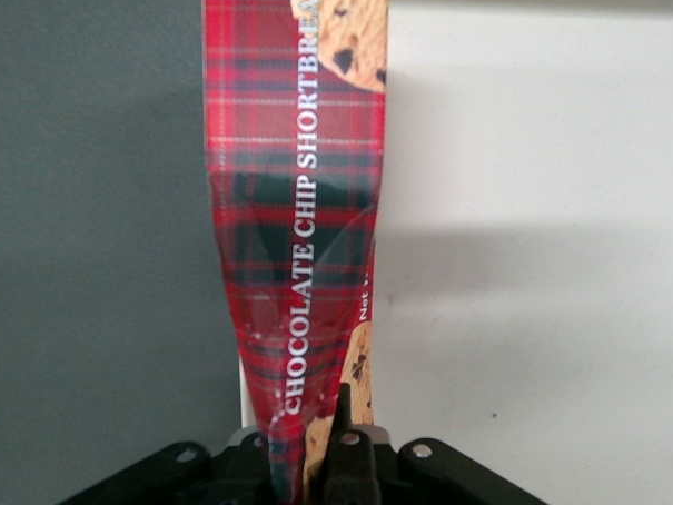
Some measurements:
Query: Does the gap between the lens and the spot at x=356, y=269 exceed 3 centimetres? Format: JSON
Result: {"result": true}
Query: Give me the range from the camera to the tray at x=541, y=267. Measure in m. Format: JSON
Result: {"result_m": 0.202}
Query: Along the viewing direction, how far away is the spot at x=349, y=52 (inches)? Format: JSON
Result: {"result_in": 2.8}
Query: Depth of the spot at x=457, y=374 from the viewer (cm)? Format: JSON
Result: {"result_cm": 21.6}
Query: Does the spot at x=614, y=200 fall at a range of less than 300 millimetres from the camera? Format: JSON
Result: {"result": true}
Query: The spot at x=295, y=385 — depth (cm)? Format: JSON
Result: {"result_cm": 8.0}
